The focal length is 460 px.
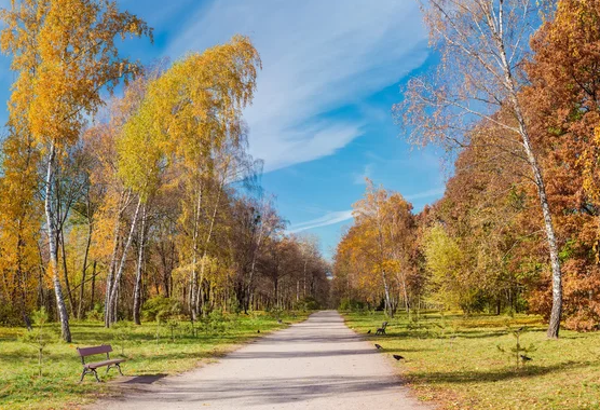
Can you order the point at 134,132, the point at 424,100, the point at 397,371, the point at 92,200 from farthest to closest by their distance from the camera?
1. the point at 92,200
2. the point at 134,132
3. the point at 424,100
4. the point at 397,371

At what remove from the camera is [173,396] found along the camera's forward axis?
8.39m

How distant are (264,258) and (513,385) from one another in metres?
43.2

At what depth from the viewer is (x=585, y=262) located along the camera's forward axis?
16.9 metres

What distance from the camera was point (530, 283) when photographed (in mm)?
19486

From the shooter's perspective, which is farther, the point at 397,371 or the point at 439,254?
the point at 439,254

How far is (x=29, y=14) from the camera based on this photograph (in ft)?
56.1

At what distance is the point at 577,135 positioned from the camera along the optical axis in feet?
55.3

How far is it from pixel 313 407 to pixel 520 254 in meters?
15.7

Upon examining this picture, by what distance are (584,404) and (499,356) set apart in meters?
5.96

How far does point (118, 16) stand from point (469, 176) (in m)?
21.9

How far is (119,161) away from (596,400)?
63.5ft

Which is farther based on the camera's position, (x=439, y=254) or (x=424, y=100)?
(x=439, y=254)

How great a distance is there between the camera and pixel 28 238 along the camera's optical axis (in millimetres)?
22379

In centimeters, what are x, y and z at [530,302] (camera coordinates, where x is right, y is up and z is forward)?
(911, -386, 1819)

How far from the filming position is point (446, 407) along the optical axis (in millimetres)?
7082

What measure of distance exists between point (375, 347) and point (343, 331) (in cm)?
863

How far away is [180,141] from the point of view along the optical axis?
2144 cm

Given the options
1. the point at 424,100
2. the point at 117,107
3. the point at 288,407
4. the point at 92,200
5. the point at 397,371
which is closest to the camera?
the point at 288,407

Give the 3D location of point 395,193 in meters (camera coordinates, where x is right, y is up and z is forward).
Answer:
(7.41, 0.88, 35.74)

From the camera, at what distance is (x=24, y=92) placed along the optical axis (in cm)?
1669

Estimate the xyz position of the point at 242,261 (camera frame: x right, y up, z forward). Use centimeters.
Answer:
(-542, -532, 4323)

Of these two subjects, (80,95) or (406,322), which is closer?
(80,95)
